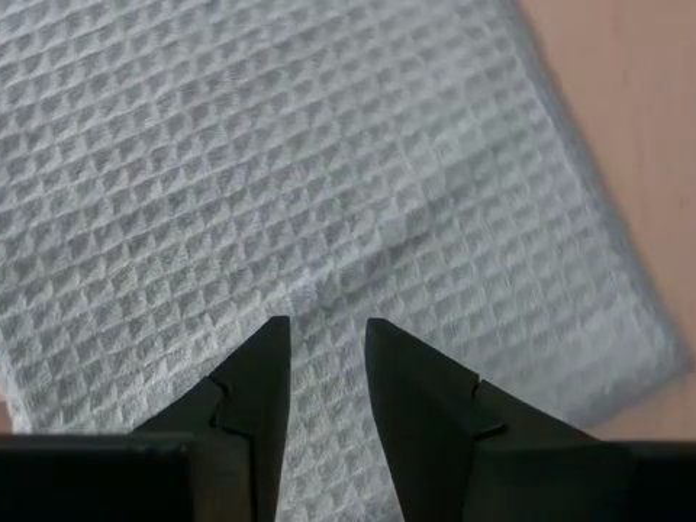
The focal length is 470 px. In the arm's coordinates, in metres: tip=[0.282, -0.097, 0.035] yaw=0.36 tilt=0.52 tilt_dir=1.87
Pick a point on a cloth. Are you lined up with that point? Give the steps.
Cloth: at (192, 166)
Where the gripper would land: (319, 348)
Error right in the picture: about -0.038 m
Error up in the picture: about 0.053 m
Picture right, in the arm's axes = (cos(yaw), sin(yaw)) = (cos(0.36), sin(0.36)) = (0.936, 0.352)
Picture up, in the arm's axes = (-sin(yaw), cos(yaw)) = (-0.352, 0.936)
Move = error right * picture right + error up * picture up = -0.038 * (0.936, 0.352) + 0.053 * (-0.352, 0.936) = (-0.054, 0.036) m
Target = tip + move = (0.282, -0.097) + (-0.054, 0.036) = (0.228, -0.061) m
Length of the move = sqrt((-0.054)^2 + 0.036^2) = 0.065 m
Lined up (within 0.02 m)? 0.065 >= 0.02, so no
